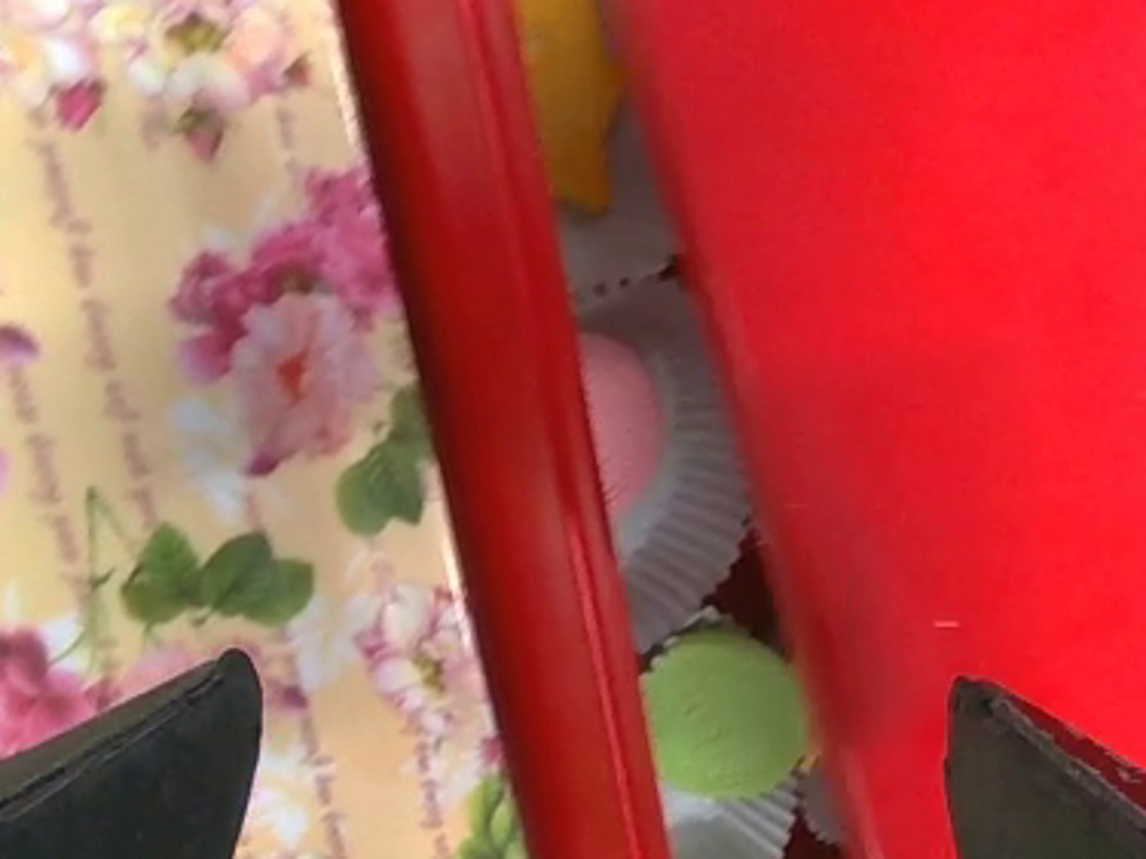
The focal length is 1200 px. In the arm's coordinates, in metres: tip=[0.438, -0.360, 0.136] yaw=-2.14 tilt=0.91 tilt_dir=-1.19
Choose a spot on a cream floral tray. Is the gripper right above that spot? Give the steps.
Cream floral tray: at (50, 423)
Going straight down, the gripper lands at: (288, 557)
Offset right in the picture ≈ -0.042 m
Offset up in the picture ≈ 0.028 m
Picture right, in the arm's axes = (cos(yaw), sin(yaw)) = (cos(-2.14), sin(-2.14)) = (-0.539, -0.842)
Picture up, in the arm's axes = (-sin(yaw), cos(yaw)) = (0.842, -0.539)
Move = offset right * picture right + offset up * picture up = -0.042 * (-0.539, -0.842) + 0.028 * (0.842, -0.539) = (0.046, 0.020) m
Target = tip + move = (0.438, -0.360) + (0.046, 0.020) = (0.484, -0.340) m
Distance to move = sqrt(0.046^2 + 0.020^2) = 0.050 m
Lined up (within 0.02 m)? 0.050 >= 0.02, so no
